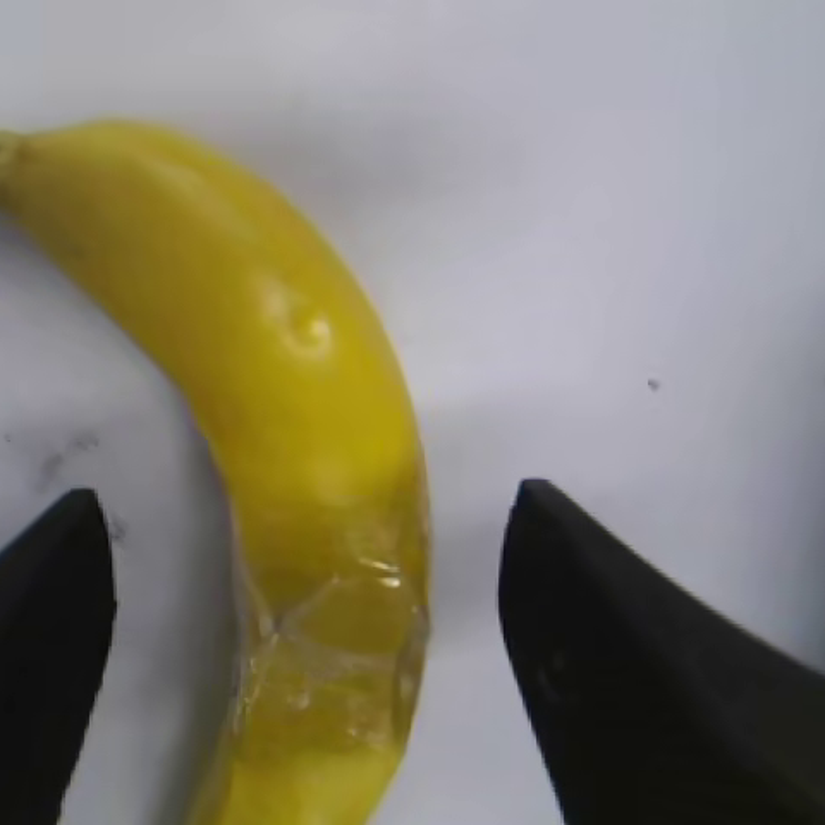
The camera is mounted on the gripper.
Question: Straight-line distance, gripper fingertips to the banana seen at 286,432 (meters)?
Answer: 0.025

